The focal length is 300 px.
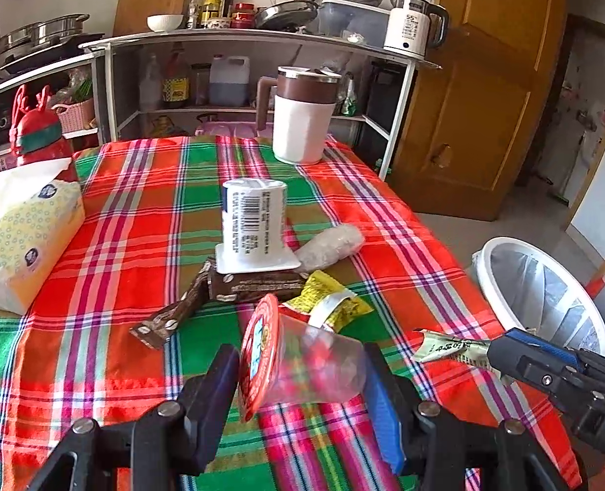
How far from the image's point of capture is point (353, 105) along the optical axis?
1.22 meters

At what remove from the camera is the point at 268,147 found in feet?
1.50

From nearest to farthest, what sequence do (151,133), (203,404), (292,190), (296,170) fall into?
1. (203,404)
2. (292,190)
3. (296,170)
4. (151,133)

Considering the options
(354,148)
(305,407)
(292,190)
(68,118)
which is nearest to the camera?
(305,407)

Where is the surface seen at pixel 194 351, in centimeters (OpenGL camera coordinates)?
(-7.0, -6.8, -17.9)

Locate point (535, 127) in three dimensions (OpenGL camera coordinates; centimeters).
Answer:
(124.2, 66.9, -117.2)

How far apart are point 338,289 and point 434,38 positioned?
1.06 m

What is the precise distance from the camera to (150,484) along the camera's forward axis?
0.04m

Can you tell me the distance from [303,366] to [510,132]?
166.0 cm

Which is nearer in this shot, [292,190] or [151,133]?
[292,190]

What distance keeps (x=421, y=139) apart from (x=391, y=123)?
0.20 meters

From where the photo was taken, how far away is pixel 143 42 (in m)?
0.76

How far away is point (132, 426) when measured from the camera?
0.07 metres

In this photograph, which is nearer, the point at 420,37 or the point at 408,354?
the point at 408,354

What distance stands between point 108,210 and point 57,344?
16.9 centimetres

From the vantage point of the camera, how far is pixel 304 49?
3.815 feet

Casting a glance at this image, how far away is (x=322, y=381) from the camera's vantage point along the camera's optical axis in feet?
0.30

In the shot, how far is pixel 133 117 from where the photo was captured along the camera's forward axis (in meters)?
0.99

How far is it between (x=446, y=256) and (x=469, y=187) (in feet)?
4.39

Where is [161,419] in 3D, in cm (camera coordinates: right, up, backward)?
(-3.9, -4.7, -6.6)

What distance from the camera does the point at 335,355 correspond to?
0.333 feet

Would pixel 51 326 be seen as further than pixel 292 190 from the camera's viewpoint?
No

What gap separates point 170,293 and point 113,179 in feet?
0.76
